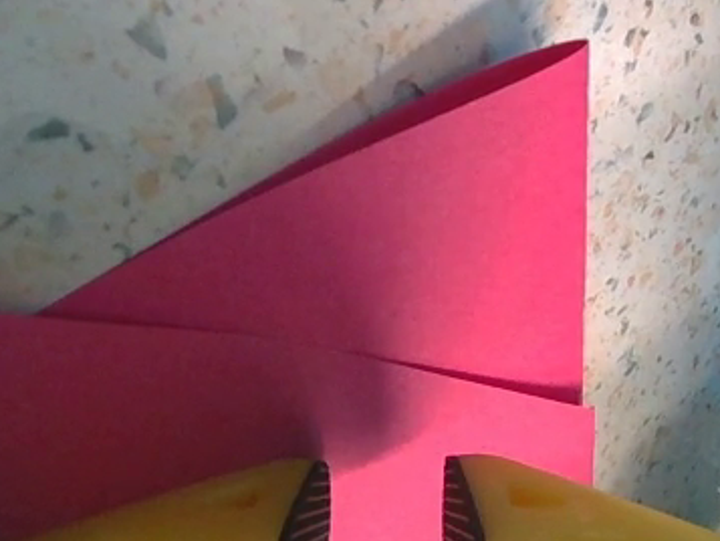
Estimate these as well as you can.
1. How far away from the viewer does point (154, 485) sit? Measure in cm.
7.8
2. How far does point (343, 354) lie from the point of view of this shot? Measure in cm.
8.7
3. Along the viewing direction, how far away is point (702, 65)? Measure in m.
0.115
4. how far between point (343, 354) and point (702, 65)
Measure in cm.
7.2
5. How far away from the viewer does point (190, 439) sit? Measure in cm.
7.9
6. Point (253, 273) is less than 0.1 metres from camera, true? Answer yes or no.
Yes.
